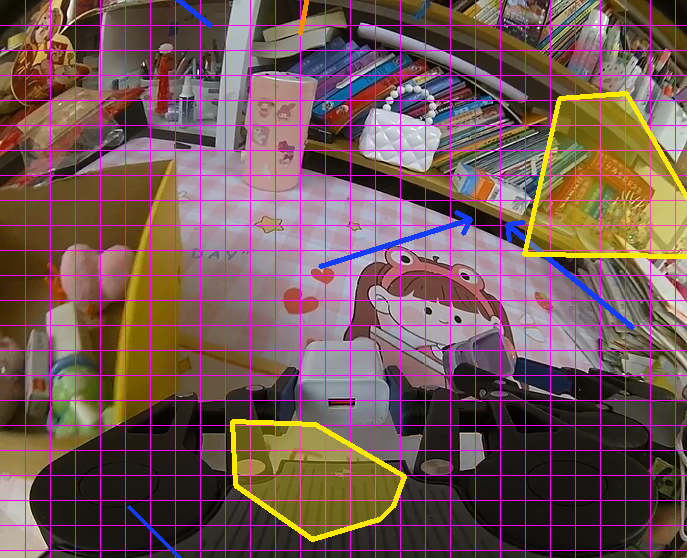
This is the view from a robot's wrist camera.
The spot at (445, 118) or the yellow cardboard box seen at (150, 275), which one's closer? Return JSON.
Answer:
{"estimate": "yellow cardboard box seen at (150, 275)"}
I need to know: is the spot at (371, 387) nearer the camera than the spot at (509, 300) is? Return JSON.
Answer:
{"estimate": true}
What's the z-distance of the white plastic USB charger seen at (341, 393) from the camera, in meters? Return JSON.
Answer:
{"estimate_m": 0.124}
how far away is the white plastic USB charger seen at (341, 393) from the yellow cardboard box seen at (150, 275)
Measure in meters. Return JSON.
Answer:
{"estimate_m": 0.120}
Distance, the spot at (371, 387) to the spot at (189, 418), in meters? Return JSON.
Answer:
{"estimate_m": 0.071}
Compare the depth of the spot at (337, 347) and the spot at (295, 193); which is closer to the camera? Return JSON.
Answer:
{"estimate": "spot at (337, 347)"}
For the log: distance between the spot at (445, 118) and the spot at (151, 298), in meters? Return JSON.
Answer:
{"estimate_m": 0.536}
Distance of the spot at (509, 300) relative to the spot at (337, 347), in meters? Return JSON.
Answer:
{"estimate_m": 0.341}
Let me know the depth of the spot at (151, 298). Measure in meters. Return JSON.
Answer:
{"estimate_m": 0.154}
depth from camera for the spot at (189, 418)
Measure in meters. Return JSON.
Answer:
{"estimate_m": 0.076}
